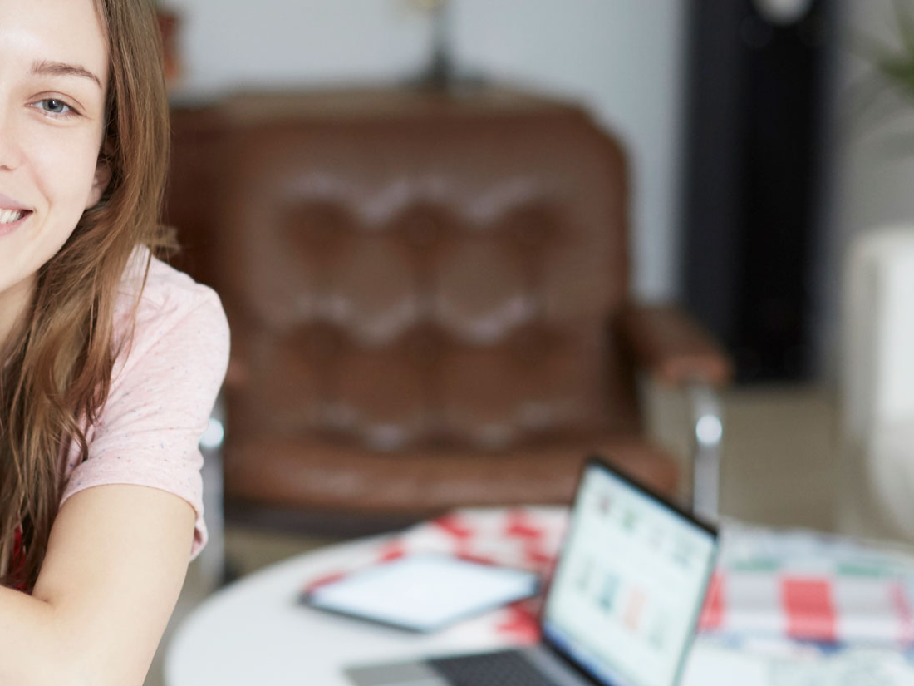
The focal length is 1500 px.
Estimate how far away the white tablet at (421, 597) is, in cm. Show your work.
Edges: (308, 593), (536, 593)
True size ~ 22.6 cm
Apparent size = 536 - 308 = 228 px
Depth = focal length * true size / apparent size = 1500 * 22.6 / 228 = 148.7 cm
